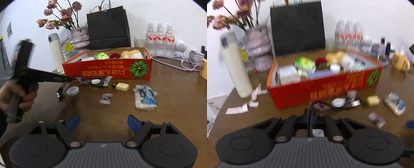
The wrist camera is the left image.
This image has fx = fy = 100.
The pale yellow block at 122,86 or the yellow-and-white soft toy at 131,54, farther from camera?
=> the yellow-and-white soft toy
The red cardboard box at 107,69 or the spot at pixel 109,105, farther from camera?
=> the red cardboard box at 107,69
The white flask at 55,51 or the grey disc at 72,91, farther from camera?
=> the white flask
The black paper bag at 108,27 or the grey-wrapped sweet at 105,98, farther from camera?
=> the black paper bag
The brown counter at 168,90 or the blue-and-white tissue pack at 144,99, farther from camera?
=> the brown counter
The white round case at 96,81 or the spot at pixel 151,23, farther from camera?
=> the spot at pixel 151,23
